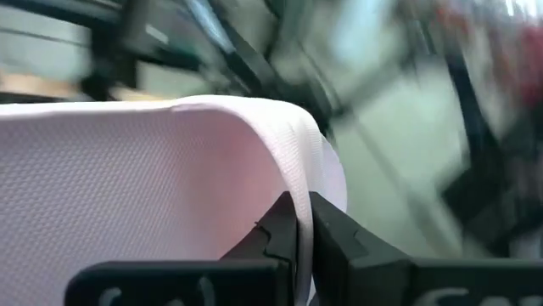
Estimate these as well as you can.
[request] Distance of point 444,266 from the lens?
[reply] about 3.5 centimetres
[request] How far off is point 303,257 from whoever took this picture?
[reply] about 8.1 centimetres
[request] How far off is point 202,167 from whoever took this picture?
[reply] about 13.1 centimetres
